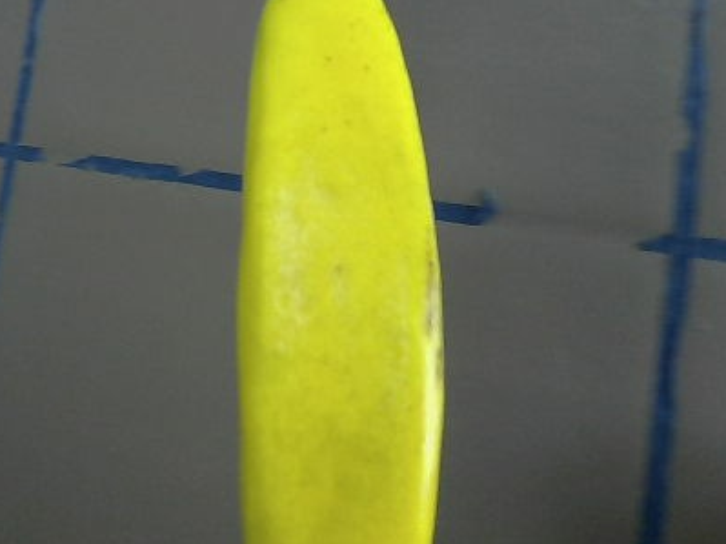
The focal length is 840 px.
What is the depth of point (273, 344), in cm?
11.7
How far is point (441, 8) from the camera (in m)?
0.460
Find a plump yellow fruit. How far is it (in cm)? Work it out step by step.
Position in the image: (342, 366)
Opposite edges: (241, 272), (439, 272)
Size in pixels = 439 - 241 = 198 px
Physical size ≈ 2.9 cm
Depth = focal length × physical size / size in pixels = 840 × 2.9 / 198 = 12.3 cm
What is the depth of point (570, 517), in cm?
39.9
